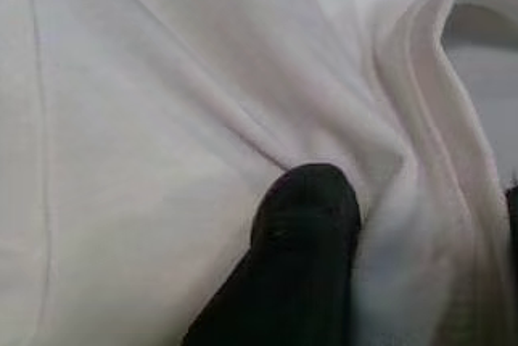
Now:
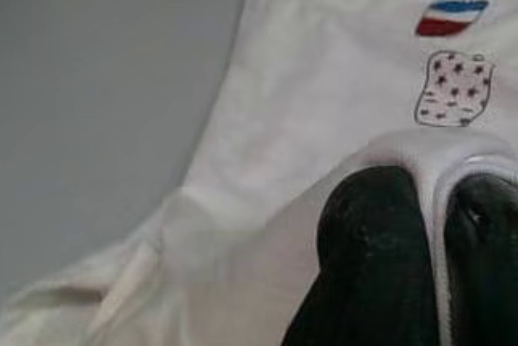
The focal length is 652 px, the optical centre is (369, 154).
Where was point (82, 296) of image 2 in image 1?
out of view
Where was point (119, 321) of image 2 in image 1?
out of view
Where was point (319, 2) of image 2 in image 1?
out of view
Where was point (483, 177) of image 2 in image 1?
on the gripper
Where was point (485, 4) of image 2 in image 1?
out of view
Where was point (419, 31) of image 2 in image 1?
out of view
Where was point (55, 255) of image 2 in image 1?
out of view
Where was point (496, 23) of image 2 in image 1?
out of view
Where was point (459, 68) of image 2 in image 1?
out of view
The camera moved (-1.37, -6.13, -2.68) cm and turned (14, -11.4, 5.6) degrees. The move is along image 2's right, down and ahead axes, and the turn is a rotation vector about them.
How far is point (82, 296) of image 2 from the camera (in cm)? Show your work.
In image 1: out of view, so can't triangulate
Depth ≈ 22.6 cm
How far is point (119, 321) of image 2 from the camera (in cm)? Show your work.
In image 1: out of view, so can't triangulate
Depth ≈ 20.8 cm
